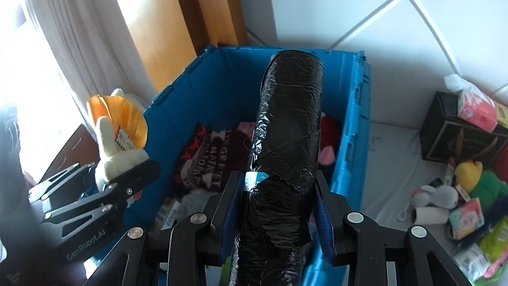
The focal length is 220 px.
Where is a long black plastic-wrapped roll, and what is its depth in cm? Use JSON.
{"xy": [276, 205], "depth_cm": 9.2}
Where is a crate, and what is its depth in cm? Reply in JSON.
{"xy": [215, 93], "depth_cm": 57.3}
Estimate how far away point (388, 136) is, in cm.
63.0
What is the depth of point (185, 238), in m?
0.062
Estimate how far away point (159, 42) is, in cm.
58.2
